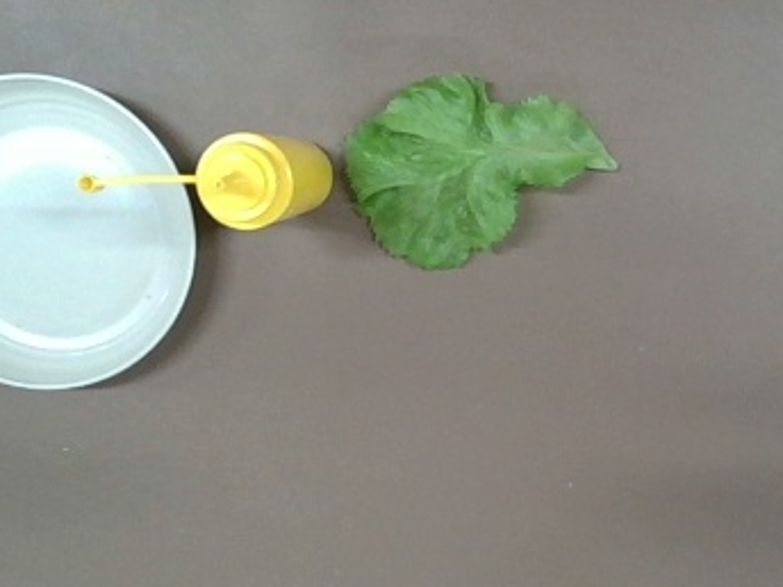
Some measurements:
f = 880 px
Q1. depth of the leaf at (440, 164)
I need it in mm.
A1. 558 mm

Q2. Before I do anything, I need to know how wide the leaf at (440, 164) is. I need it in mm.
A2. 142 mm

